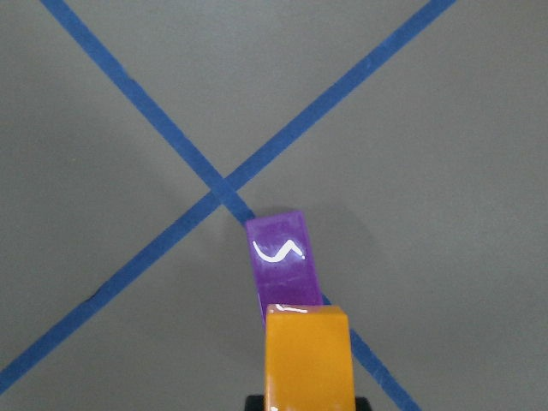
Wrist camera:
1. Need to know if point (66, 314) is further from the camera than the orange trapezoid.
Yep
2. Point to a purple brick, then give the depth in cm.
(282, 266), 19.5 cm
